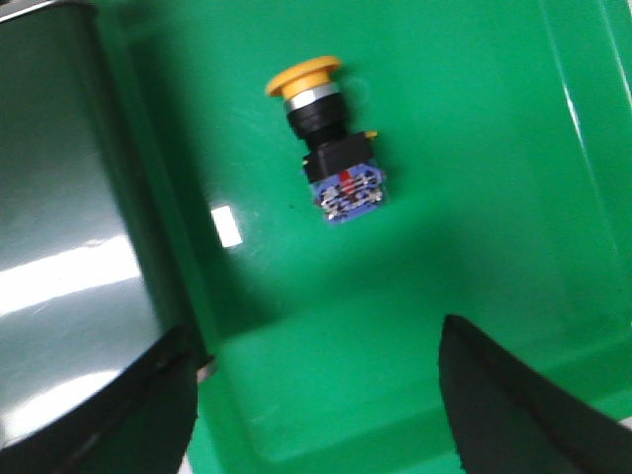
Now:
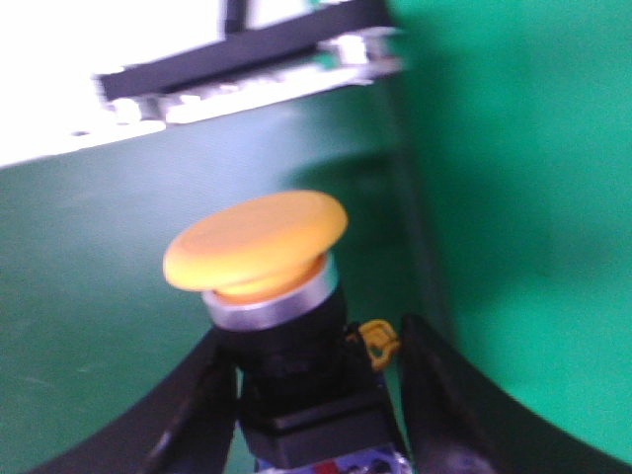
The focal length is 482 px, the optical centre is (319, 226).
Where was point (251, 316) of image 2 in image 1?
moved
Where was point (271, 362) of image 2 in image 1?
moved
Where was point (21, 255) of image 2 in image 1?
out of view
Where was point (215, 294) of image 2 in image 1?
moved
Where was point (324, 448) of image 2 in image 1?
moved
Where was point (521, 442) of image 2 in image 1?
on the gripper
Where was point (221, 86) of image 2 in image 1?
out of view
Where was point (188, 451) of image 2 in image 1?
on the gripper
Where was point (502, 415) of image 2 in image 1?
on the gripper
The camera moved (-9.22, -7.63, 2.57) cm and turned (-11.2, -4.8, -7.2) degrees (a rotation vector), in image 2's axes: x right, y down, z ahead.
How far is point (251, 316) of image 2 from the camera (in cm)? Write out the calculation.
Match in image 1: it moved, so can't triangulate
Depth ~ 9.3 cm
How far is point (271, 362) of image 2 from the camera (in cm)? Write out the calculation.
Match in image 1: it moved, so can't triangulate
Depth ~ 9.4 cm
